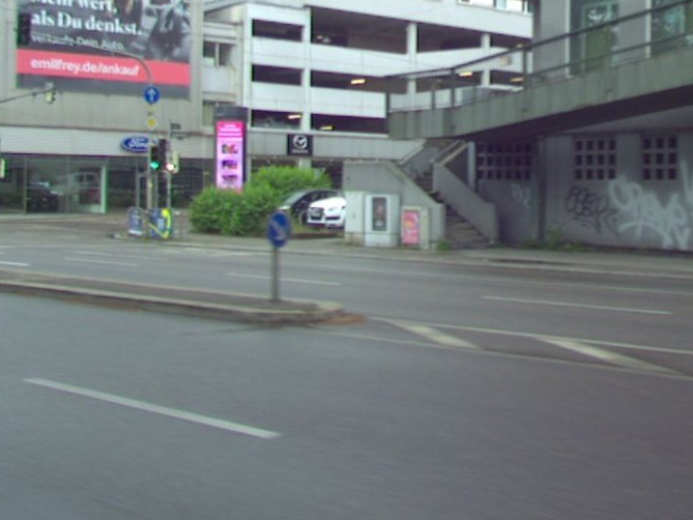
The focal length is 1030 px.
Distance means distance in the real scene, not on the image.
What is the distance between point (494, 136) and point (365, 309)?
1364cm

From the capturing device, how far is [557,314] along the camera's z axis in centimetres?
1263

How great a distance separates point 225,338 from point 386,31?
213 feet

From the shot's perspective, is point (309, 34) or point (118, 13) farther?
point (309, 34)

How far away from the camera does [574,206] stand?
2726cm

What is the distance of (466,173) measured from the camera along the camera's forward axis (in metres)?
31.4

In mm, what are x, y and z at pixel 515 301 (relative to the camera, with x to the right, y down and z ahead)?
(2368, 560, 14368)

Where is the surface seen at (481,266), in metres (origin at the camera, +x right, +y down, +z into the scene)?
(3.02, 0.15, 22.90)

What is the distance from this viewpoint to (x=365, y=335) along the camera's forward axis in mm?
10491

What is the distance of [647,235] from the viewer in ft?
83.3

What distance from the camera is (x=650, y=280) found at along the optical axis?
19700 millimetres

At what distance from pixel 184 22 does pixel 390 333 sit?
52.9 metres

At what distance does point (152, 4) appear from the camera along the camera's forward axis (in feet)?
194

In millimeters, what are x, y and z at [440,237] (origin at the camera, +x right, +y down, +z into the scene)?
(2534, -572, 27334)

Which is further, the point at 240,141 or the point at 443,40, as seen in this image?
the point at 443,40

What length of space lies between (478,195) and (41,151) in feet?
109

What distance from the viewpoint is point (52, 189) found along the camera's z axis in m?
61.8

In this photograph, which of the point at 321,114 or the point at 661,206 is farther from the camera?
the point at 321,114

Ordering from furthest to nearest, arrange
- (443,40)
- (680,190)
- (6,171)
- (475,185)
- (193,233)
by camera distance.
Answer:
(443,40)
(6,171)
(193,233)
(475,185)
(680,190)

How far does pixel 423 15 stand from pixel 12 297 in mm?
58999

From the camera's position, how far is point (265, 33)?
66765mm

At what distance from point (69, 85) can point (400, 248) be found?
33887 mm

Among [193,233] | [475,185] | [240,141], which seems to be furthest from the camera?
[240,141]
